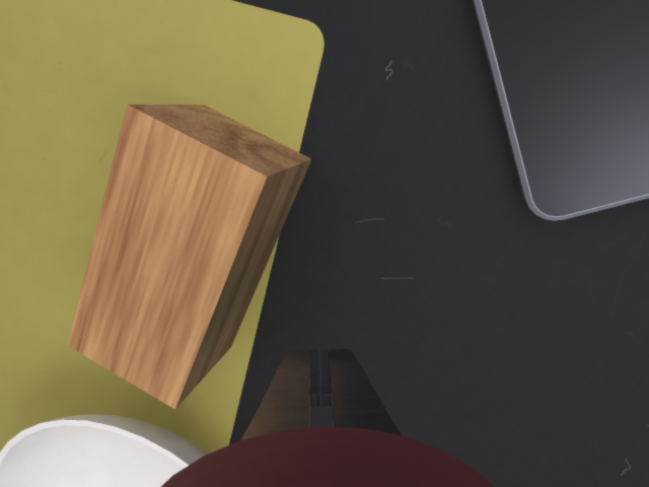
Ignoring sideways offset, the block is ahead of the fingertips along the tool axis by 21 mm.
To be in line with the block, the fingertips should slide 46 mm left.
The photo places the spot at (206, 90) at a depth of 184 mm.
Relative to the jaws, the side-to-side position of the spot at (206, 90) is 45 mm left.
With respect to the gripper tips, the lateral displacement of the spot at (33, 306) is 155 mm left.
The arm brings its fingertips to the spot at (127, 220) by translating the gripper 66 mm left, 37 mm up and 27 mm forward.
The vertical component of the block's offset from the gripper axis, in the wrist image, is 30 mm up.
